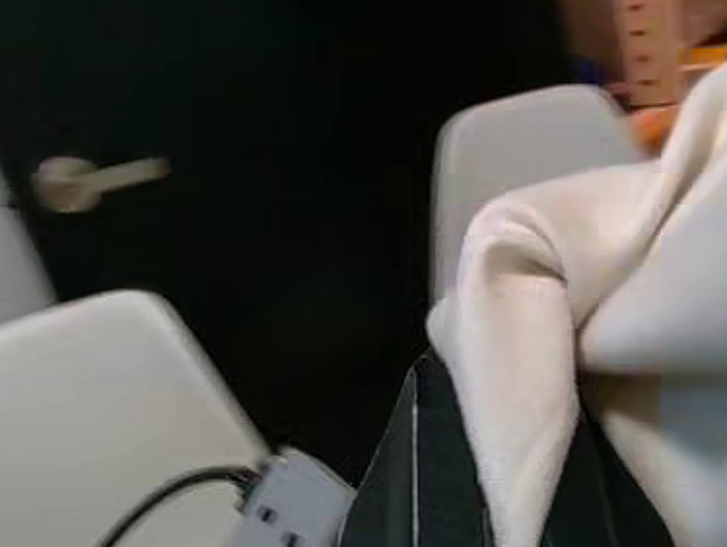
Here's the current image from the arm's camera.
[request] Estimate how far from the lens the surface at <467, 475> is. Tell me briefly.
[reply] The surface at <467, 475> appears at a camera distance of 7.4 cm.
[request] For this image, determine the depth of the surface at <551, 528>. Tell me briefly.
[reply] The surface at <551, 528> appears at a camera distance of 6.9 cm.
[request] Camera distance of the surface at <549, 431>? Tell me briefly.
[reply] The camera is separated from the surface at <549, 431> by 7.5 cm.
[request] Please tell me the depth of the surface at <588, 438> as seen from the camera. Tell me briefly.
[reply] The camera sees the surface at <588, 438> at a depth of 7.5 cm.
